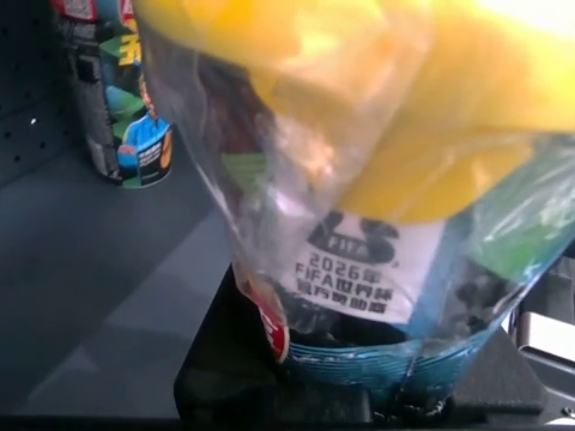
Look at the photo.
what depth is the surface at 70,199 at
(in centimetres) Reply in plain English.
Answer:
34.4 centimetres, roughly.
what depth is the surface at 102,139 at
(in centimetres) Reply in plain English.
Answer:
32.0 centimetres, roughly.
what depth is the surface at 43,370 at
(in centimetres) Reply in plain English.
Answer:
24.6 centimetres, roughly.
